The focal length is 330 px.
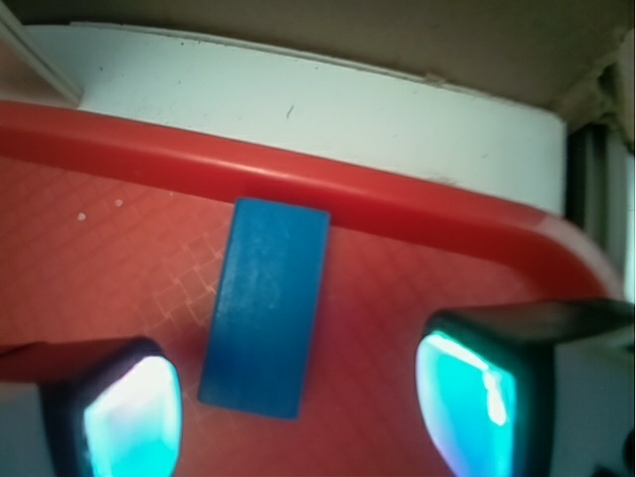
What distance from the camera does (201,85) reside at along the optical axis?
0.127m

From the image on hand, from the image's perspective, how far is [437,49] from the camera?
0.118 metres

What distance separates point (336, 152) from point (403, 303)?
6.1cm

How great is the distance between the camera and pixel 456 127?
13.0 cm

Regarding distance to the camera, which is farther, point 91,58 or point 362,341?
point 91,58

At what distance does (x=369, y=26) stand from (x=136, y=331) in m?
0.132

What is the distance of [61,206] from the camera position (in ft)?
0.356

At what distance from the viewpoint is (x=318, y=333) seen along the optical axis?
4.14 inches

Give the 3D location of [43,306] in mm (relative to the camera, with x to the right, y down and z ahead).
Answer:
(-85, 21, 102)

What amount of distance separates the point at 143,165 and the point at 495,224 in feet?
0.369

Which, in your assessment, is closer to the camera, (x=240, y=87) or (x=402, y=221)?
(x=402, y=221)

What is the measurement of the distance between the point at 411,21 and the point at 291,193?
0.075m

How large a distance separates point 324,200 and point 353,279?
2.8 centimetres

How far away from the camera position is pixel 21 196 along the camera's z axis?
10.8 centimetres

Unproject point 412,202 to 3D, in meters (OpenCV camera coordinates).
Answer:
(0.034, -0.012, 0.099)

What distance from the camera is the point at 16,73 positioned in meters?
0.100

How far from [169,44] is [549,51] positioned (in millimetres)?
145

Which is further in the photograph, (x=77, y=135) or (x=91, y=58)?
(x=91, y=58)

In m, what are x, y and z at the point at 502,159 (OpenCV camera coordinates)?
(0.081, -0.034, 0.129)

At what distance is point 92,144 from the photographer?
3.92 inches

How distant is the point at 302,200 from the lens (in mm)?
104
